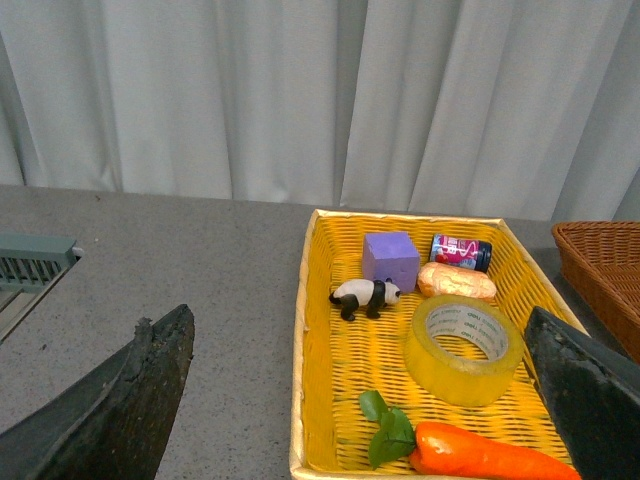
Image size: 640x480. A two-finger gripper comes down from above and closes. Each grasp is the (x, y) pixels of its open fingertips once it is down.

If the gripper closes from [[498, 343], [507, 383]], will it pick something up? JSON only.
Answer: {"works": false, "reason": "too_narrow"}

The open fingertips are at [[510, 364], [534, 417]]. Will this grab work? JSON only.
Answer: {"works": false, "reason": "finger_hits_object"}

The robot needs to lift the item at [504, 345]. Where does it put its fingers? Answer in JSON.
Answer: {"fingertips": [[402, 329], [439, 338]]}

